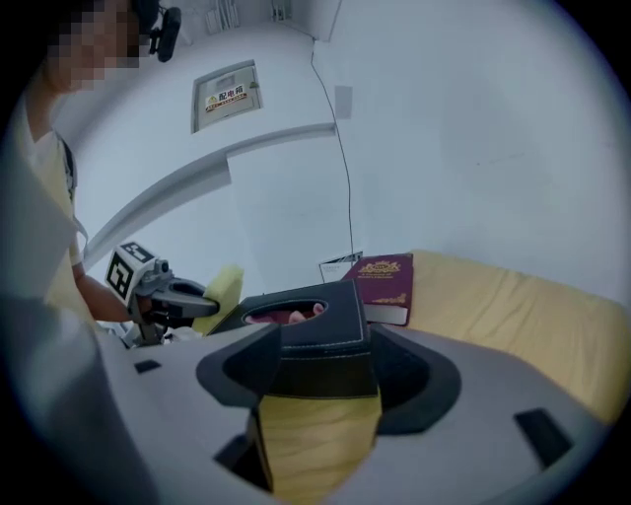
how far apart pixel (258, 142) and pixel (300, 245)
Give it in cm. Just the number.
Answer:
65.5
what is the distance from camera to pixel (395, 186) minus the distance to pixel (437, 264)
Give it in cm. Just the number.
Answer:
23.1
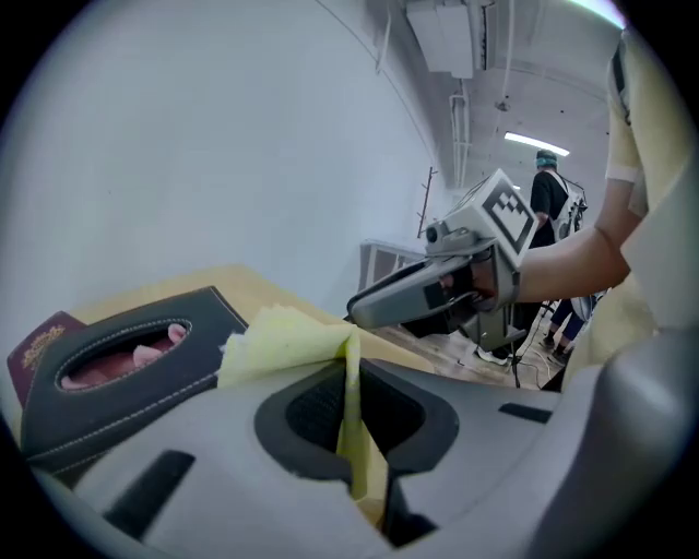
how far apart pixel (299, 263) and pixel (222, 205)
Give it in cm. Just the number.
Answer:
42.2
what is the distance from camera to pixel (299, 263) minus the distance to pixel (198, 287)
Give it in cm. Just the number.
Answer:
47.2
